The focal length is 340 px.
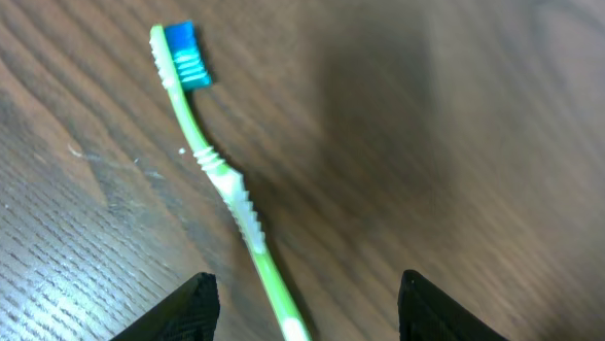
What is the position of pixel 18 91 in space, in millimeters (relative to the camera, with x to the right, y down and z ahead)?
(-116, -32, 133)

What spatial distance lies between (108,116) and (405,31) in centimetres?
15.4

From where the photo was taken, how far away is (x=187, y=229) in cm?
14.6

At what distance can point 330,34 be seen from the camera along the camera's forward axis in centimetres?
17.0

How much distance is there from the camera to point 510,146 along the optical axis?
7.59 inches

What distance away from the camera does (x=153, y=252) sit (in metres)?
0.141

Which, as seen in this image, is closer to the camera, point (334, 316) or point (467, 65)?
point (334, 316)

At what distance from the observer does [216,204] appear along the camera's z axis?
0.491 feet

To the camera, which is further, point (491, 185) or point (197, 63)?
point (491, 185)

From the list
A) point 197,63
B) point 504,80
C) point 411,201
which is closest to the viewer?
point 197,63

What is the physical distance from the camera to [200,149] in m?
0.148

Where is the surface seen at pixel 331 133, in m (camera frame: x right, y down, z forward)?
(0.014, -0.018, 0.166)

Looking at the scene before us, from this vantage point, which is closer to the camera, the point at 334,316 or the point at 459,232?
the point at 334,316

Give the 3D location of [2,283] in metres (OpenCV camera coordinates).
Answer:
(-0.116, 0.044, 0.127)

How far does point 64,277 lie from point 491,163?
8.47 inches

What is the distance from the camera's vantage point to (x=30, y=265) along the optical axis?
5.09 inches

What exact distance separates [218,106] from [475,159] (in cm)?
14.1

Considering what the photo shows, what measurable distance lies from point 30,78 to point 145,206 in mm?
70

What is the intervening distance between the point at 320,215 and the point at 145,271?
81 mm

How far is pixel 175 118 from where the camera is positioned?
0.148 meters

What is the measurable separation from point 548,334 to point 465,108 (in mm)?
137

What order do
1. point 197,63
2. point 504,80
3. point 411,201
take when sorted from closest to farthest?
point 197,63 < point 411,201 < point 504,80

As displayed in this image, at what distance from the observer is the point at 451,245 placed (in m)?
0.178
